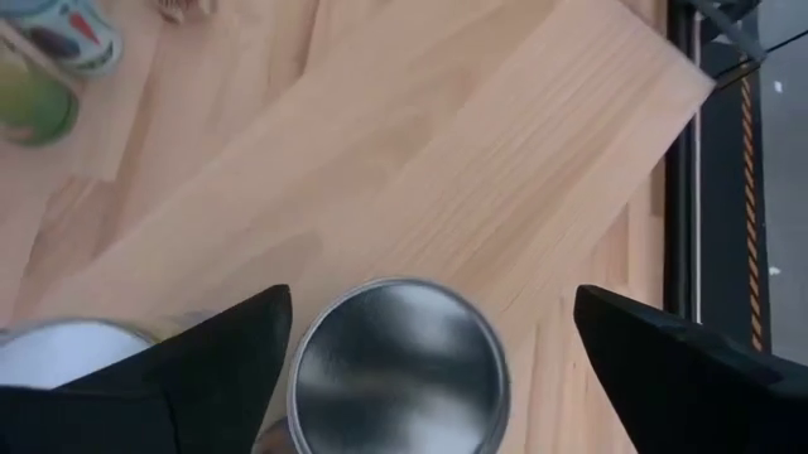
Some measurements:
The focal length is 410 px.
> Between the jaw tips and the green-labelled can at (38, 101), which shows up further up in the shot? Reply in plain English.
The green-labelled can at (38, 101) is further up in the shot.
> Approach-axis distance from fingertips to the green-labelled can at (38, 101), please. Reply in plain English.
24.2 centimetres in the pointing direction.
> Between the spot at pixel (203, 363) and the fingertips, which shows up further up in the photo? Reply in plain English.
The fingertips are further up in the photo.
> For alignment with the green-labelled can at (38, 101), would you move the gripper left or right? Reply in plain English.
The green-labelled can at (38, 101)? left.
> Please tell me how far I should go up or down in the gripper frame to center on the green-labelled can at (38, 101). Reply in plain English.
Target offset 3.8 centimetres up.
